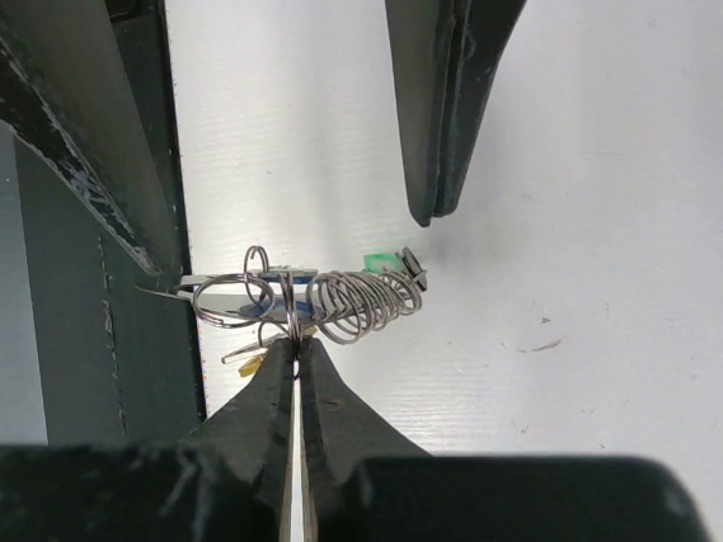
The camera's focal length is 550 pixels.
The spot at pixel [718, 26] to the spot at pixel [40, 69], how far?
Options: 9.1 inches | 5.5 inches | 3.3 inches | 15.1 inches
15.1 inches
I need the actual distance from the spot at pixel [685, 102] to the spot at pixel [212, 331], not the on-screen one.
Options: 21.8 inches | 7.7 inches | 13.0 inches
13.0 inches
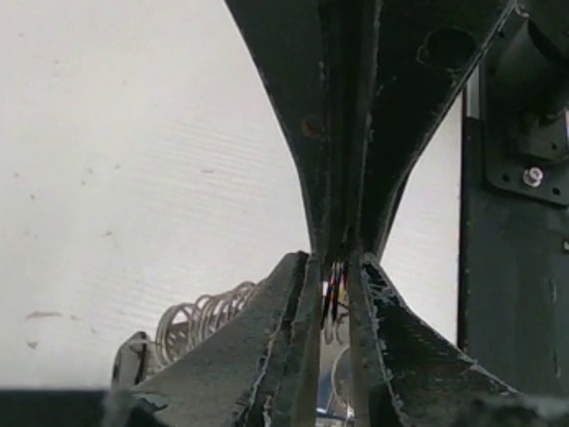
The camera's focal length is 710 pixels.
The spot at pixel [35, 257] to the spot at pixel [25, 301], how far?
Options: 0.5 inches | 1.9 inches | 1.0 inches
1.0 inches
I need the actual distance from the spot at pixel [527, 206] to the spot at pixel [550, 61], not the on-screen one.
Options: 8.0 inches | 4.0 inches
4.0 inches
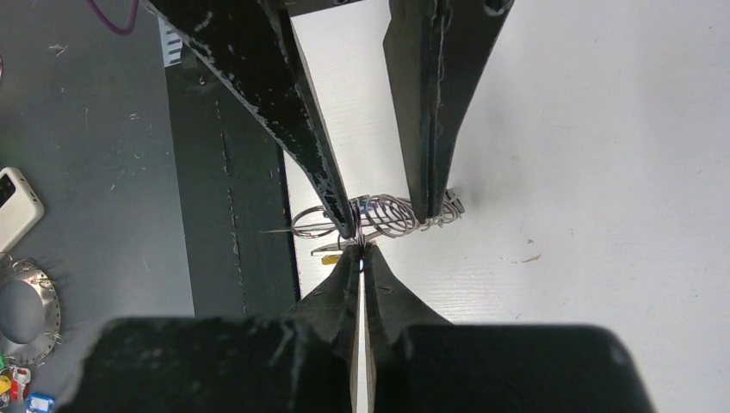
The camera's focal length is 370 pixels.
The spot at pixel [309, 306] to the spot at pixel [115, 35], how far?
Options: 11.1 inches | 20.1 inches | 36.3 inches
20.1 inches
I need the actual distance from the spot at pixel [166, 76] to the spot at pixel [5, 315], not the on-screen one.
Options: 28.6 inches | 15.7 inches
15.7 inches
